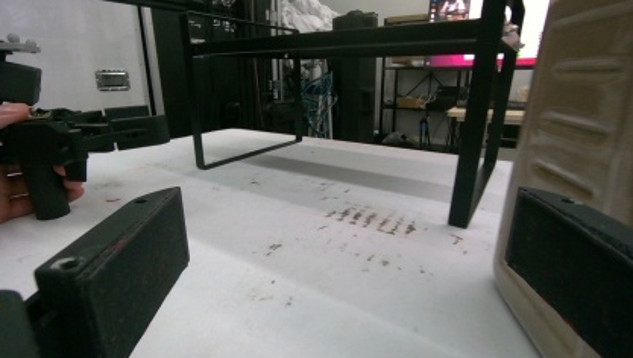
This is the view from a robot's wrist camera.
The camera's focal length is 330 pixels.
Input: Pick the nearer of the spot at x=310, y=196 and the jar at x=594, y=111.
[A] the jar at x=594, y=111
[B] the spot at x=310, y=196
Output: [A]
Input: Which sits closer to the camera, the spot at x=217, y=108 or the spot at x=463, y=258, in this frame?
[A] the spot at x=463, y=258
[B] the spot at x=217, y=108
Output: [A]
Input: Measure how far the jar at x=594, y=111 and the spot at x=217, y=108 are from each other.
[A] 1.429 metres
[B] 2.589 metres
Output: [A]
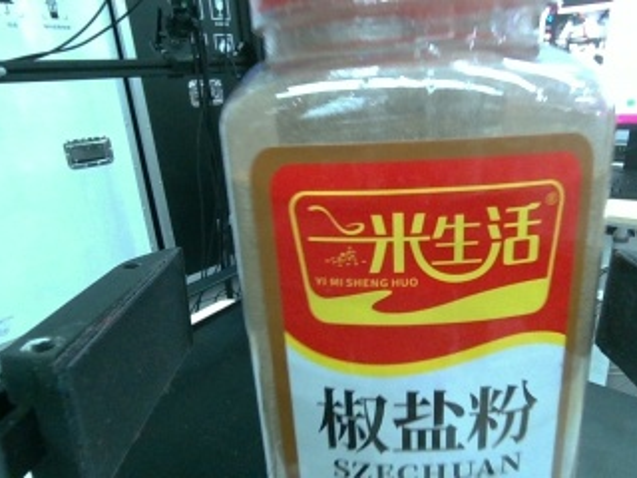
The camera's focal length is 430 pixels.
Input: Pick the nearer of the spot at x=566, y=216 and the spot at x=140, y=32.
[A] the spot at x=566, y=216
[B] the spot at x=140, y=32
Output: [A]
Input: Which sits closer to the camera, the spot at x=520, y=277 or the spot at x=156, y=234, in this frame?
[A] the spot at x=520, y=277
[B] the spot at x=156, y=234
Output: [A]
Input: Measure how far the jar at x=419, y=259 and the spot at x=456, y=327 are from each other.
Output: 0.015 metres.
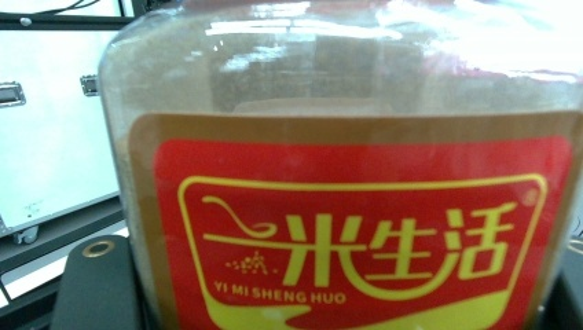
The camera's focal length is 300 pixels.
Input: Measure how far the spot at x=33, y=68 and the spot at x=52, y=209 are from each other.
[A] 2.166 metres
[B] 0.695 metres
[C] 1.227 metres
Output: [B]
